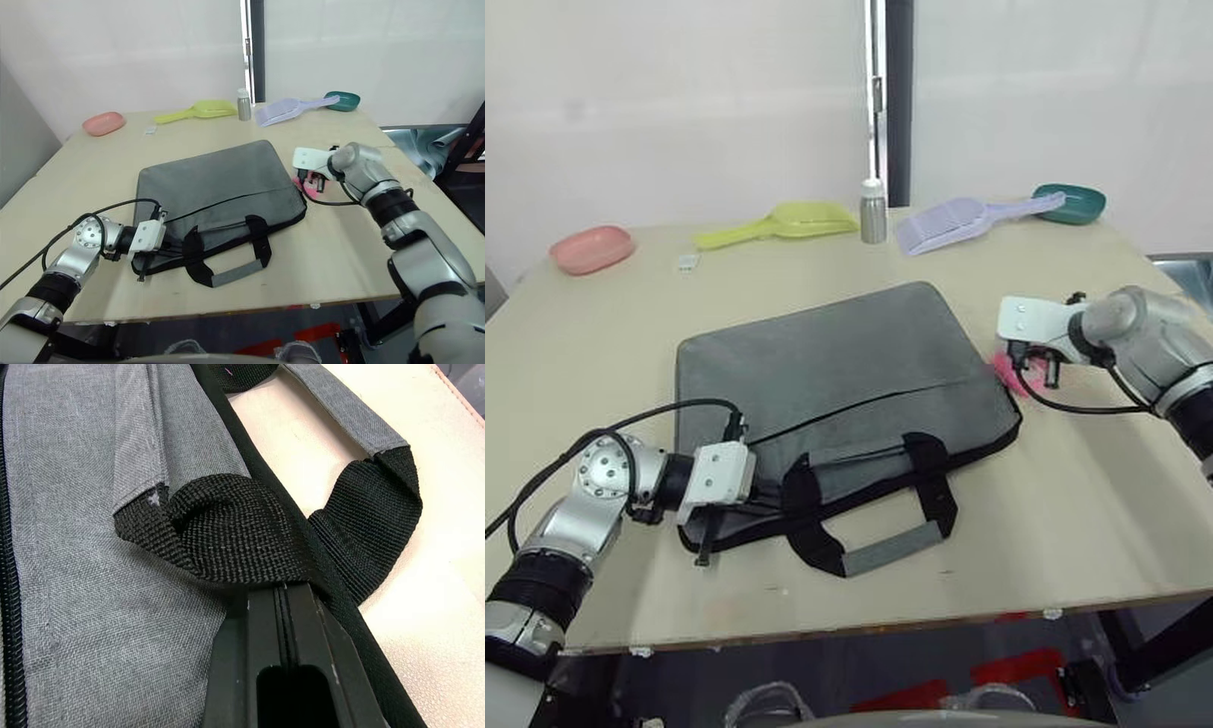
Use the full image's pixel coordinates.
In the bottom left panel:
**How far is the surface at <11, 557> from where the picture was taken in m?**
0.088 m

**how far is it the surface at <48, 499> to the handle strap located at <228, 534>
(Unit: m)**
0.068 m

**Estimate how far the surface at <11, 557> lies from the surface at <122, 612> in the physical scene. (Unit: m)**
0.038 m

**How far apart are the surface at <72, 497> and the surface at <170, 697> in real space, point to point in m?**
0.074 m

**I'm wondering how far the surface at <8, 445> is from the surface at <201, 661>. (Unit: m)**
0.107 m

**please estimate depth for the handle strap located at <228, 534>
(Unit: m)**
0.080 m

